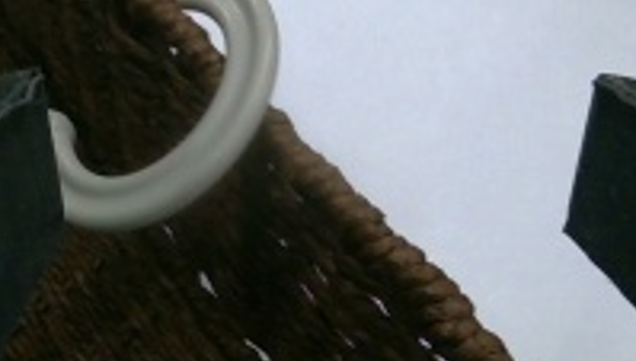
true distance the spot at pixel (x=487, y=81) to the spot at pixel (x=452, y=295) = 20.9 cm
true distance the spot at pixel (x=369, y=241) to the spot at pixel (x=343, y=238) = 0.6 cm
true distance the spot at pixel (x=196, y=154) to the spot at pixel (x=445, y=68) = 20.8 cm
the spot at pixel (x=452, y=295) observed depth = 12.9 cm
distance from camera to the spot at pixel (x=369, y=241) = 13.4 cm
distance camera to the spot at pixel (x=343, y=238) = 13.8 cm
